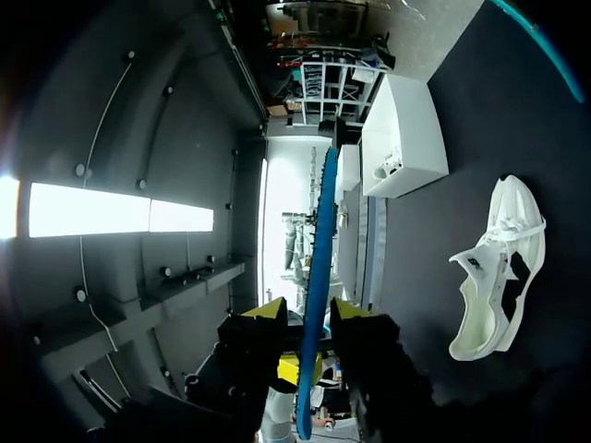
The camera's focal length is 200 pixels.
point column 187, row 112 depth from viewpoint:
8.0 feet.
point column 351, row 128 distance from lens:
11.9 feet.
straight-line distance point column 163, row 181 to point column 192, row 177:
2.6 feet.
camera depth of point column 273, row 84:
8.8 feet.
range to point column 192, row 177:
10.0 feet.
point column 163, row 181 distance to camera:
7.5 feet.
